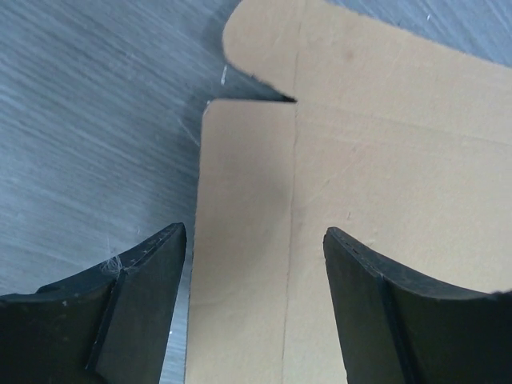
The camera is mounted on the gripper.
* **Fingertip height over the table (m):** 0.047
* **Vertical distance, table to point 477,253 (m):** 0.018
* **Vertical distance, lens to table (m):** 0.180
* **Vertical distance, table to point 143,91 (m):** 0.000
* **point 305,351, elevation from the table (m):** 0.020
